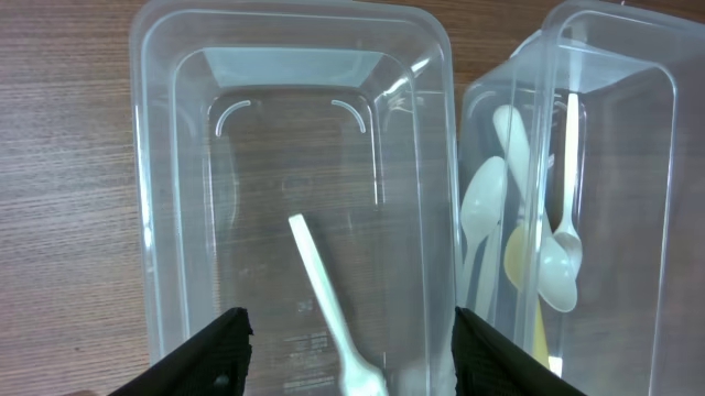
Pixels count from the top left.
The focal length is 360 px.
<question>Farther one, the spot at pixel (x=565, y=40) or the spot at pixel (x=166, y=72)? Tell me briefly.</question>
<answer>The spot at pixel (x=565, y=40) is further.</answer>
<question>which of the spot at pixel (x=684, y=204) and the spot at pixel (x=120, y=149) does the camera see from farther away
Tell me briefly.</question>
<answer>The spot at pixel (x=684, y=204) is the farther one.</answer>
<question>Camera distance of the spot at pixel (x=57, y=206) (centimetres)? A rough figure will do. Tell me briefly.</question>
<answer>Approximately 22 centimeters.</answer>
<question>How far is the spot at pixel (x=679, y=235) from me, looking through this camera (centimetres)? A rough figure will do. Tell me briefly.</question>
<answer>Roughly 32 centimeters.</answer>
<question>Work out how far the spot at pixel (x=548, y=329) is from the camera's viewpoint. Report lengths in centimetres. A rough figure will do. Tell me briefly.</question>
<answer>It's 29 centimeters away.</answer>
